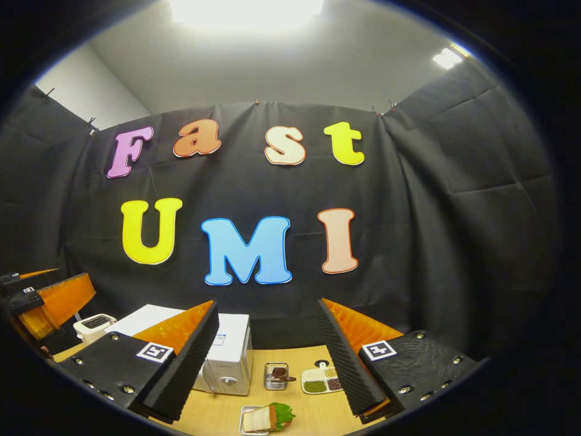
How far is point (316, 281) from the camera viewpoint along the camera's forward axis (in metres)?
0.751

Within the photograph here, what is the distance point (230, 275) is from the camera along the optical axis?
691mm

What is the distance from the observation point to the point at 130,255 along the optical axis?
23.55 inches

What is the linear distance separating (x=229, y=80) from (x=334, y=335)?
2.110 m

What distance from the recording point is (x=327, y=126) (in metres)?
0.893

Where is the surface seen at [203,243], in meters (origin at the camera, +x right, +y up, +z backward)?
(-0.332, -0.110, -0.686)

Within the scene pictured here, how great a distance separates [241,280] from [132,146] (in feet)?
2.924

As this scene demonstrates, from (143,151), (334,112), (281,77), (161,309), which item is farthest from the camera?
(281,77)

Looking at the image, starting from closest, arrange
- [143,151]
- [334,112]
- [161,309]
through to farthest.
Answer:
[161,309]
[143,151]
[334,112]

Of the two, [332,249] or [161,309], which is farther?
[332,249]

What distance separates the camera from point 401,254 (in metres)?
0.779

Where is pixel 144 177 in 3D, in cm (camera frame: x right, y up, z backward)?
(-63.2, 21.2, -66.0)

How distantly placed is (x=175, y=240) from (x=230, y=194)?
307 mm

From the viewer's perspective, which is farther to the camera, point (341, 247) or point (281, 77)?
point (281, 77)

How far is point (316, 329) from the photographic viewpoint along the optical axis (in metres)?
0.704

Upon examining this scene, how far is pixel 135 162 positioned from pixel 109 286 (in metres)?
0.688

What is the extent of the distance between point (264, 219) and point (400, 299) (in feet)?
2.495

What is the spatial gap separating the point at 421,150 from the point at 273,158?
27.06 inches

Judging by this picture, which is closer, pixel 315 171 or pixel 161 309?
pixel 161 309

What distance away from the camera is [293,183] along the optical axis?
80.1 centimetres

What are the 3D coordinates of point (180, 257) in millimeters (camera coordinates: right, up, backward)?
(-426, -174, -657)

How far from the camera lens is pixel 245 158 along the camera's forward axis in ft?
2.543

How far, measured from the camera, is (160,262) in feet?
2.059
